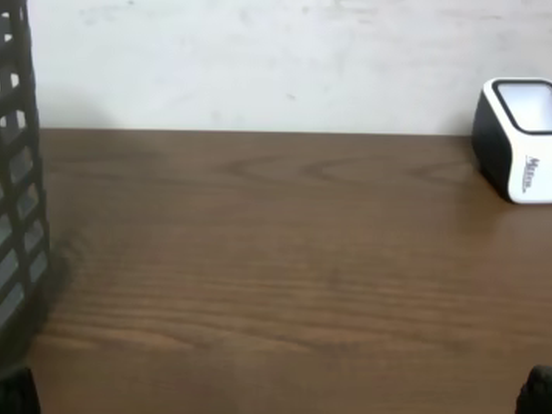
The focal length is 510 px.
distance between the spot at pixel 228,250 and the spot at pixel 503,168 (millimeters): 266
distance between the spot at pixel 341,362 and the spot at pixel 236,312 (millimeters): 78
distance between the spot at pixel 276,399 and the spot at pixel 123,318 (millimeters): 118
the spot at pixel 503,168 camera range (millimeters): 465
